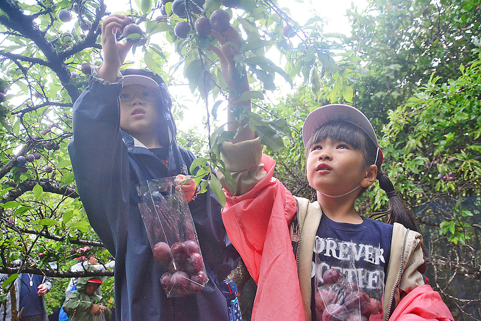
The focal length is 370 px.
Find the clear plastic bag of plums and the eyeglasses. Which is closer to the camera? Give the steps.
Clear plastic bag of plums: at (172, 236), depth ≈ 76.1 cm
Eyeglasses: at (143, 94), depth ≈ 89.0 cm
Compare the depths: 76.1 < 89.0
Answer: clear plastic bag of plums
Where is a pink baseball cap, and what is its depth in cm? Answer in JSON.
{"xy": [339, 115], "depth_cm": 80.7}
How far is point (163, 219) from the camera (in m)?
0.77
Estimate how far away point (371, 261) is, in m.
0.69
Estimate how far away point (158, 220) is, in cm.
76.8
